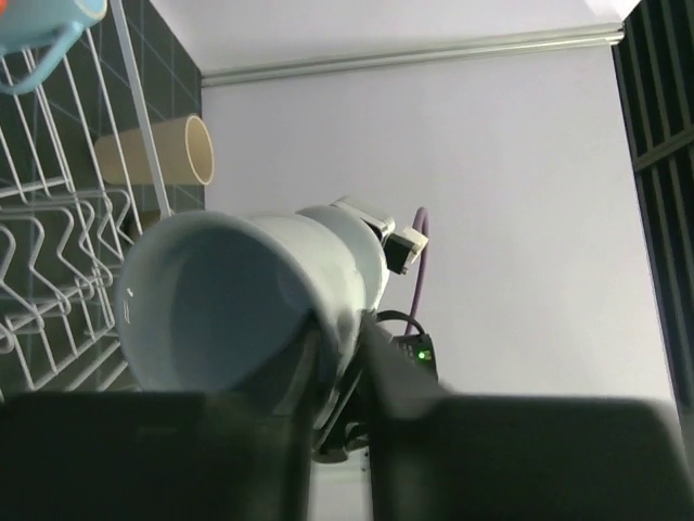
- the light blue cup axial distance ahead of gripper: 10.5 in.
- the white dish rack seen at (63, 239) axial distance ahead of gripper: 9.0 in.
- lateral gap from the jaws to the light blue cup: Left 9.3 in.
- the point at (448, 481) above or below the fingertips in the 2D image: Below.
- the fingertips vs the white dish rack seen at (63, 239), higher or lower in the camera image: Lower.
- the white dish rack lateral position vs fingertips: Left 11.7 in.
